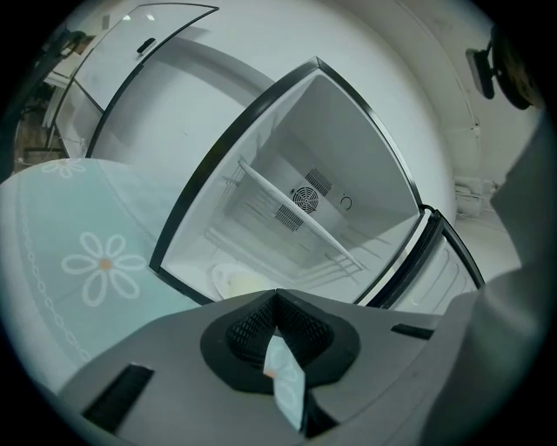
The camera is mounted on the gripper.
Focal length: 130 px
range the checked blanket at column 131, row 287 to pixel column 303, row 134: no checked blanket in this image
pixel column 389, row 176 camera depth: 21.9 centimetres
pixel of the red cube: can't see any red cube
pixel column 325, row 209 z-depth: 39.5 centimetres
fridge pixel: column 348, row 149
